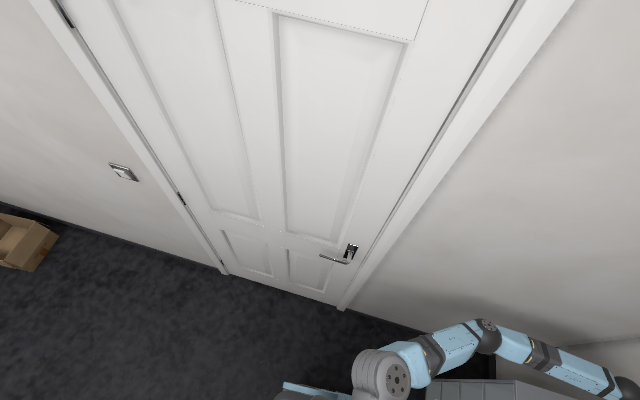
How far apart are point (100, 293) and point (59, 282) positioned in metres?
0.30

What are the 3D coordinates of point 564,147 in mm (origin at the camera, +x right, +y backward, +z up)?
(443, -537, 95)

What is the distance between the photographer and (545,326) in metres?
1.28

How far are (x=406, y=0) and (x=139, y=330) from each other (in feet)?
7.36

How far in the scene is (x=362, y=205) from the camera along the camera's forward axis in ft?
2.91

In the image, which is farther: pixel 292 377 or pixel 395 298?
pixel 292 377

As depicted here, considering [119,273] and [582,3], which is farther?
[119,273]

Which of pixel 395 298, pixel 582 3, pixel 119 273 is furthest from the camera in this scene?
pixel 119 273

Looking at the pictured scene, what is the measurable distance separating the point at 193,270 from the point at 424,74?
6.769 ft

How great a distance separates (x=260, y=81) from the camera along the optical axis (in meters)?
0.61

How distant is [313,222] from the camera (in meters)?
1.08

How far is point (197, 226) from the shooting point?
56.37 inches

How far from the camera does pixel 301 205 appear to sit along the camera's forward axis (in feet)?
3.28

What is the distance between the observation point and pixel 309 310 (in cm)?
202.7

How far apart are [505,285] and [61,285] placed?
259.1 centimetres

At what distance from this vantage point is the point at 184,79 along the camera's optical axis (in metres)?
0.67

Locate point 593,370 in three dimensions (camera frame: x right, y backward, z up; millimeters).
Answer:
(797, -864, -497)

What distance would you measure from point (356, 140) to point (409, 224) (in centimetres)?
35.9

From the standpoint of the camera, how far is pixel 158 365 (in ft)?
5.91

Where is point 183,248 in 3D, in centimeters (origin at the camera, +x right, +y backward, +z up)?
(-86.4, -187.6, -30.7)

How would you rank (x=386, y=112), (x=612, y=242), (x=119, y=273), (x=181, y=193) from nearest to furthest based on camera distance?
1. (x=386, y=112)
2. (x=612, y=242)
3. (x=181, y=193)
4. (x=119, y=273)

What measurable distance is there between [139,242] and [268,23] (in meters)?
2.05

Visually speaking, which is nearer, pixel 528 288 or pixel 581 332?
pixel 528 288
